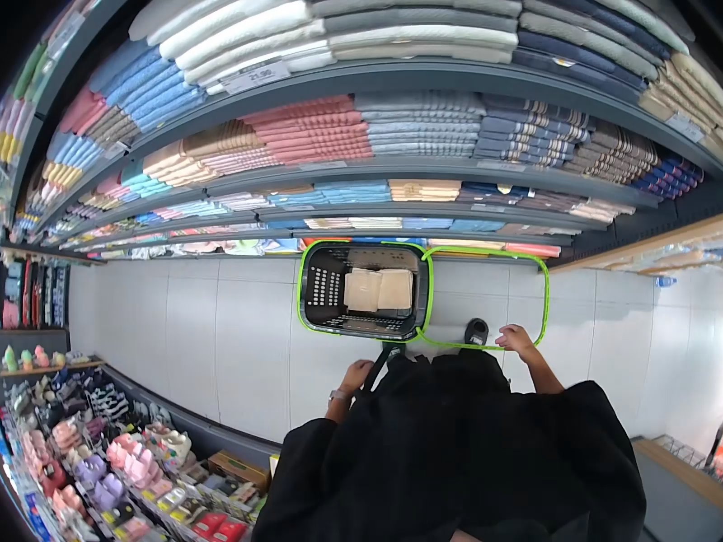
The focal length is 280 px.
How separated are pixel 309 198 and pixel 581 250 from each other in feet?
3.418

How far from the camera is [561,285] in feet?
4.496

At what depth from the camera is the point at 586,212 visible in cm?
63.8

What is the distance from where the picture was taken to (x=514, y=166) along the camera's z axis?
0.469m

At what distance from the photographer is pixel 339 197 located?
77.8cm

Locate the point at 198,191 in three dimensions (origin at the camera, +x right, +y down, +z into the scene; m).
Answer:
(-0.457, -0.226, 0.654)

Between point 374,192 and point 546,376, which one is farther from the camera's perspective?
point 374,192

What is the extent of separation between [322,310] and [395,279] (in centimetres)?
39.4

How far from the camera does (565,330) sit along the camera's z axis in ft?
4.347

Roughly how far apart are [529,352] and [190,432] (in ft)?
6.632

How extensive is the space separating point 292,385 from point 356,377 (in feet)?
3.473

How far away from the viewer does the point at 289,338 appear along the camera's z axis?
5.137 ft

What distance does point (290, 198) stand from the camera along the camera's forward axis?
80.7cm

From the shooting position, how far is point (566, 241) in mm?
934

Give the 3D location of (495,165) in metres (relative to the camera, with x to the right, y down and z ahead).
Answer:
(0.259, -0.213, 0.473)

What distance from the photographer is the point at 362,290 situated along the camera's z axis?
1.444m

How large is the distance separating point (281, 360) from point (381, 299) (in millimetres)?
733

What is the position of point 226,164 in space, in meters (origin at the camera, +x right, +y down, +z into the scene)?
(-0.313, -0.249, 0.550)

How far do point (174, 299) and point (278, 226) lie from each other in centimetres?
140.2
